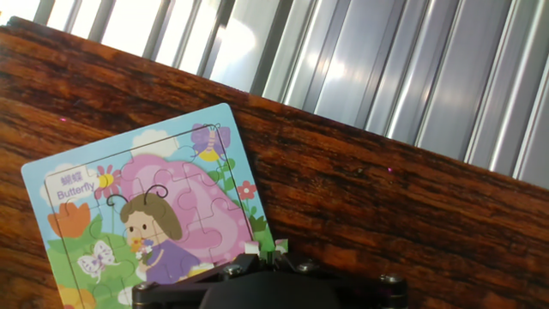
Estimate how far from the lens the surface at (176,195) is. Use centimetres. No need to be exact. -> I'd estimate 26 cm.
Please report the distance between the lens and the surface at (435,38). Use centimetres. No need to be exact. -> That's 29 cm.
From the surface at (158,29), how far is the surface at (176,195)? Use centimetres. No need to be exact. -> About 12 cm.
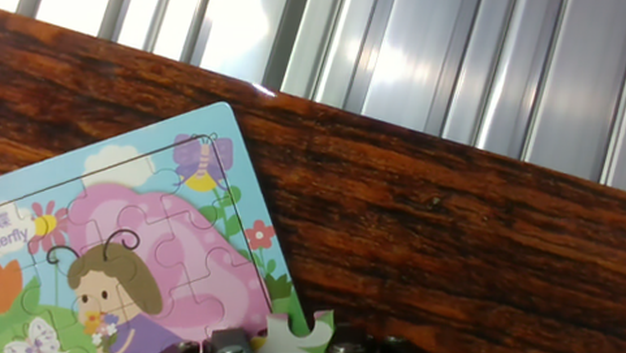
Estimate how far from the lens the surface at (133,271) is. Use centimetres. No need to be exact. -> I'd estimate 26 cm.
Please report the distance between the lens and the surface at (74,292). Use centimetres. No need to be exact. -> That's 26 cm.
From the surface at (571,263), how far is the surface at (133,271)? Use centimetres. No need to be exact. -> About 20 cm.
